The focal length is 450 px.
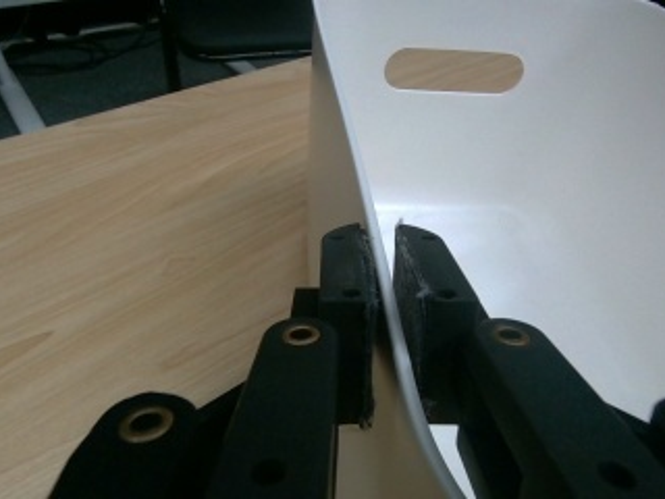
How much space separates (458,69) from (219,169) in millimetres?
315

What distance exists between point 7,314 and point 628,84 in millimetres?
352

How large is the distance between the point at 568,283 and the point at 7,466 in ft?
0.968

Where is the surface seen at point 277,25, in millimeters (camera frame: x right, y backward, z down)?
(-120, -986, -489)

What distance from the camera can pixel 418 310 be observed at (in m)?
0.077

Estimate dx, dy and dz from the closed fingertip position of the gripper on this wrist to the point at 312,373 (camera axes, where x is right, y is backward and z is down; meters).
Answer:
(-0.013, 0.050, 0.010)

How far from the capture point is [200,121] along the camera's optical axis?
38.6cm

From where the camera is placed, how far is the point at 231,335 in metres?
0.242

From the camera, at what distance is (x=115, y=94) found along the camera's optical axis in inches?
61.10

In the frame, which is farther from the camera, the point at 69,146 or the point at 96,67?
the point at 96,67

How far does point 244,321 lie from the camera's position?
0.817 feet

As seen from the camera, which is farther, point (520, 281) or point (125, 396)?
point (520, 281)

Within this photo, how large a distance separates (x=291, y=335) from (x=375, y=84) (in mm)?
223

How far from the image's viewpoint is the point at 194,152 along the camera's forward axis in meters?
0.354

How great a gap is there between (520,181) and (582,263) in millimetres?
68

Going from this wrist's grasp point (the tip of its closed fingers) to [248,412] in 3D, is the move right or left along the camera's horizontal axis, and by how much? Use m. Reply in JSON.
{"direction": "left", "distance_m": 0.021}

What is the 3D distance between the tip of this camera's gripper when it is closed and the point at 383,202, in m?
0.201

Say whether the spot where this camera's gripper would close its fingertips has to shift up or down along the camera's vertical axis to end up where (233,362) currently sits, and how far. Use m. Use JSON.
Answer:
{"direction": "down", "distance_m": 0.050}

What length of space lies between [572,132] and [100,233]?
29.8cm

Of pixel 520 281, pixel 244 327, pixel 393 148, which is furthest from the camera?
pixel 393 148

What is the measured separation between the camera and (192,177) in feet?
1.089

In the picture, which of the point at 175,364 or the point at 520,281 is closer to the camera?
the point at 175,364

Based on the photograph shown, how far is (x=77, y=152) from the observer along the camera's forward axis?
0.343m

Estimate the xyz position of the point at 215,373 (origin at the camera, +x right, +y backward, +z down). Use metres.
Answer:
(-0.059, -0.226, 0.062)

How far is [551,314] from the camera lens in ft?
0.833

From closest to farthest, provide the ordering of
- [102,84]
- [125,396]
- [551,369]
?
[551,369] < [125,396] < [102,84]

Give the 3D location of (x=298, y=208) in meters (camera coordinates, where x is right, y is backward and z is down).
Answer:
(-0.024, -0.318, -0.028)
